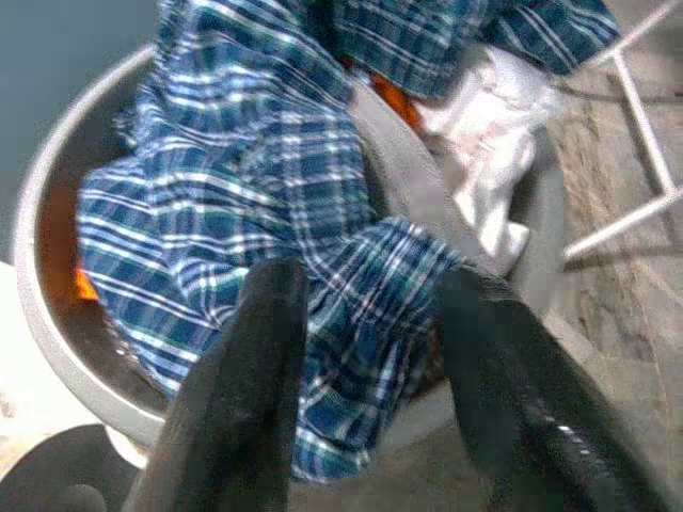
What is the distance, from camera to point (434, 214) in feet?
0.609

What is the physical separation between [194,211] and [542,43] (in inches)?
8.18

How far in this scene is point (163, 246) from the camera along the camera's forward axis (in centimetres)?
20.2

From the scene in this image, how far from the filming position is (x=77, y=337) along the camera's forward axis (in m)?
0.235

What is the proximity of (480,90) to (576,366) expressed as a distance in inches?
9.09

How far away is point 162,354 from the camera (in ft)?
0.651

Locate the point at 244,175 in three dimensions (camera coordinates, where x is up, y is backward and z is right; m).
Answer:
(0.034, -0.184, -0.042)

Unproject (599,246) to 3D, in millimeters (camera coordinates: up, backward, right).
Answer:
(17, -913, 555)

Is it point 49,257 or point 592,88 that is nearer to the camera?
point 49,257

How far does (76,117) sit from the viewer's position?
0.978 ft

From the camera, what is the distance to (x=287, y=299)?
0.262ft

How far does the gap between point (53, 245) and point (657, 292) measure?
102.8 cm

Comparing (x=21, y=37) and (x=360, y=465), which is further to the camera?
(x=21, y=37)

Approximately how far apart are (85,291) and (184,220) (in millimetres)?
120

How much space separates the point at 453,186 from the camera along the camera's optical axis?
25.4 centimetres

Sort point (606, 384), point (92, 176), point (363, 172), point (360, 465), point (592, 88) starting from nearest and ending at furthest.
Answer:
point (360, 465), point (363, 172), point (92, 176), point (606, 384), point (592, 88)

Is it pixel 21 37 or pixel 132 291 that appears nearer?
pixel 132 291

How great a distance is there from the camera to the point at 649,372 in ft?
2.622

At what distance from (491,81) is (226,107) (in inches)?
6.34

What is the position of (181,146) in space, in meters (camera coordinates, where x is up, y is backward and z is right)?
(0.049, -0.194, -0.073)

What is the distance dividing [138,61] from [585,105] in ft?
3.660

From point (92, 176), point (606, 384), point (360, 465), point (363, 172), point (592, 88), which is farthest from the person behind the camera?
point (592, 88)

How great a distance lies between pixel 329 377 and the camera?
151 mm
